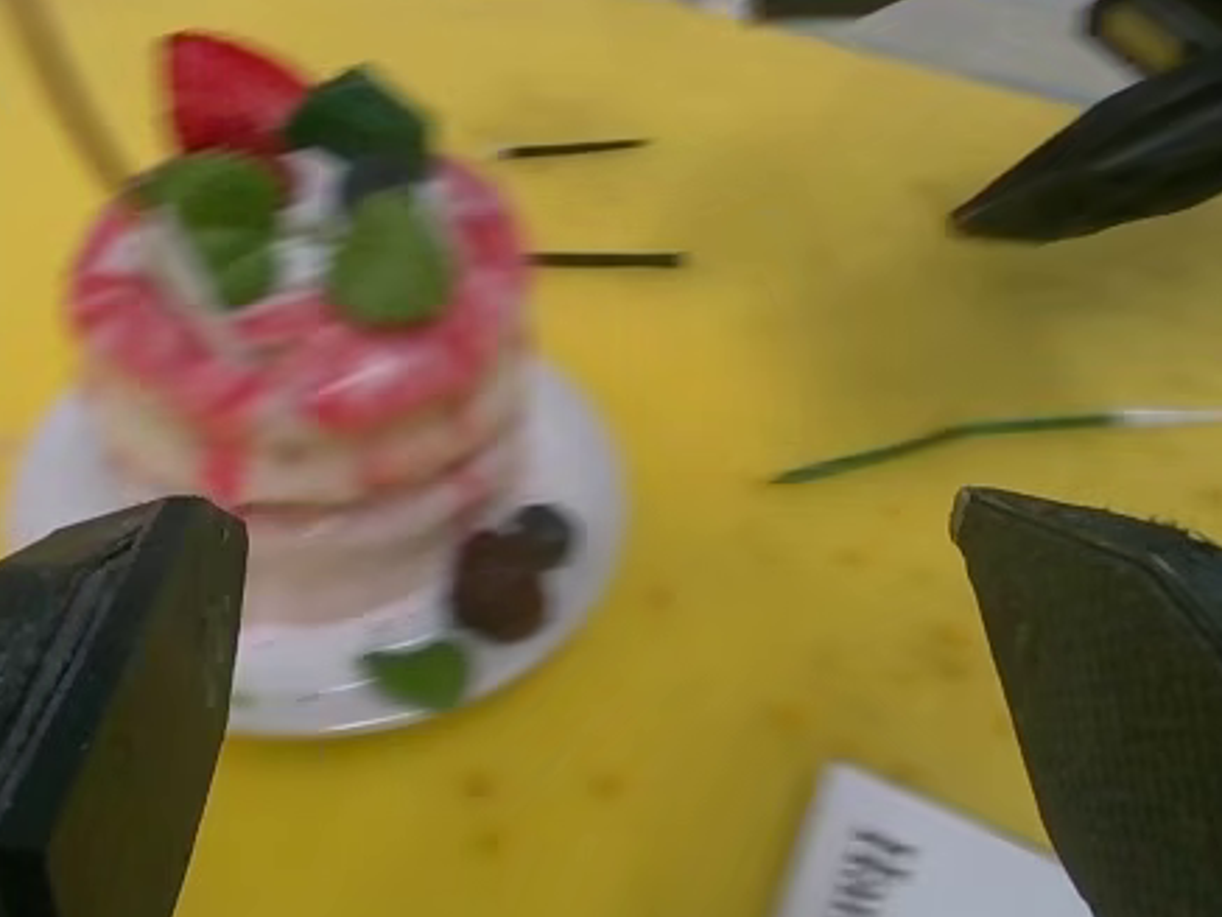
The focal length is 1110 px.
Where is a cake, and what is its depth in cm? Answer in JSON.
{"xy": [303, 297], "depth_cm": 16.0}
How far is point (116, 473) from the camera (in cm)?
18.5
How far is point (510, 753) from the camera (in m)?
0.191
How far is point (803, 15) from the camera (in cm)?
24.7
